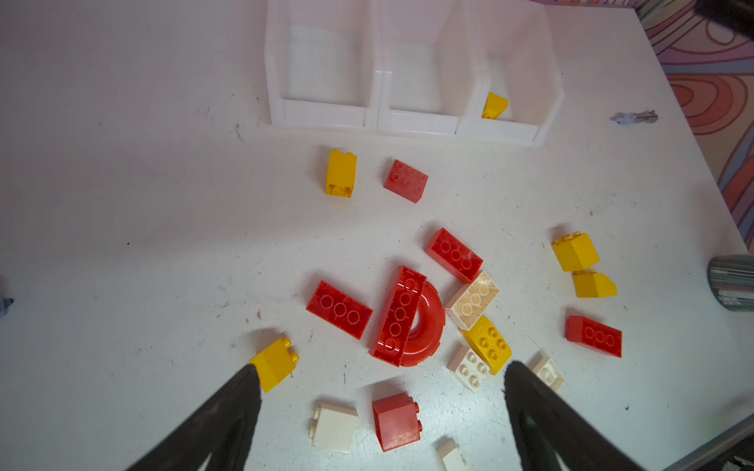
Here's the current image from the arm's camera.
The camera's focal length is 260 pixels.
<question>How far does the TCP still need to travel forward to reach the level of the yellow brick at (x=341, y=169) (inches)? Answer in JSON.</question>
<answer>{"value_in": 9.3}</answer>
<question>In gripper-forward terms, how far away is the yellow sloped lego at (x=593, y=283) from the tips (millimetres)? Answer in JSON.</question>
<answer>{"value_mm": 216}</answer>
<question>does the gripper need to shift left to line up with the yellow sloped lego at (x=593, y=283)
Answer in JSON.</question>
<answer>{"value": false}</answer>
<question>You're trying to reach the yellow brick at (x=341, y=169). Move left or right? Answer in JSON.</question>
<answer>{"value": "left"}</answer>
